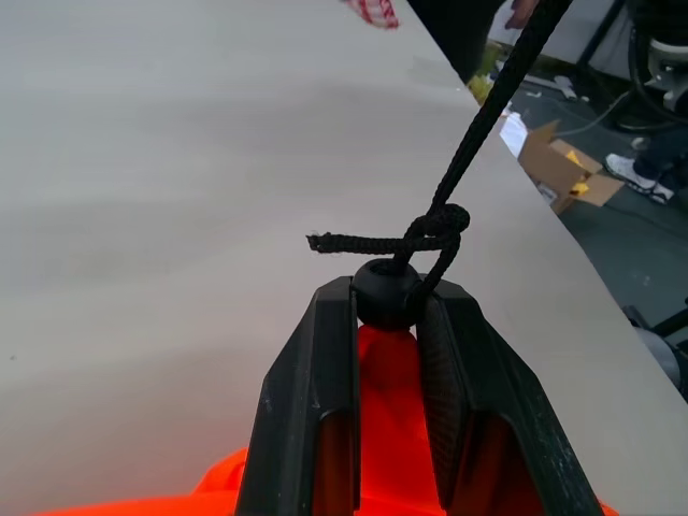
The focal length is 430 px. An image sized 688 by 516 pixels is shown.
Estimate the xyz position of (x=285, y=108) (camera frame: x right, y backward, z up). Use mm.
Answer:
(-38, -279, 99)

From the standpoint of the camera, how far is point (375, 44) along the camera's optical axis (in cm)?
40.1

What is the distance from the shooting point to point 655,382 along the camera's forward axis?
20.0 centimetres

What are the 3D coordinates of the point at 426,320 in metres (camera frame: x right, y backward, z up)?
(0.017, -0.087, -0.013)

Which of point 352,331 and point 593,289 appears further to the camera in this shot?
point 593,289

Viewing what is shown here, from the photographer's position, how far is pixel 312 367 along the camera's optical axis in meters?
0.067

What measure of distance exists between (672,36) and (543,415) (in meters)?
0.298

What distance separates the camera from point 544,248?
25.0 centimetres

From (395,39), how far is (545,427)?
0.437 metres

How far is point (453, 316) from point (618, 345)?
7.15 inches

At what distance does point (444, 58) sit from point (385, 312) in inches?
15.90

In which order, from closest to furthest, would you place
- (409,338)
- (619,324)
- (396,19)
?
1. (409,338)
2. (619,324)
3. (396,19)

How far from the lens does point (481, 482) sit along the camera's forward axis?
0.065 meters

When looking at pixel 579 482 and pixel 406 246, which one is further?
pixel 406 246

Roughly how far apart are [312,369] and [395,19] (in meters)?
0.490

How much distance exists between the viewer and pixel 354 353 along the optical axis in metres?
0.070

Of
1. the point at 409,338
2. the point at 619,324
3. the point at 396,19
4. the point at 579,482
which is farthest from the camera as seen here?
the point at 396,19

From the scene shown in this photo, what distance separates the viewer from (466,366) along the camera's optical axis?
6.8 centimetres

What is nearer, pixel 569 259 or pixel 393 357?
pixel 393 357

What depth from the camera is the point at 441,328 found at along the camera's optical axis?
76mm

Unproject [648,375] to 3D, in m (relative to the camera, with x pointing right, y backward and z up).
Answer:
(0.147, -0.202, -0.057)

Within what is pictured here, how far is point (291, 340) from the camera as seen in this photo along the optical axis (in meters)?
0.077

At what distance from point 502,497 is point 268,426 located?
36mm
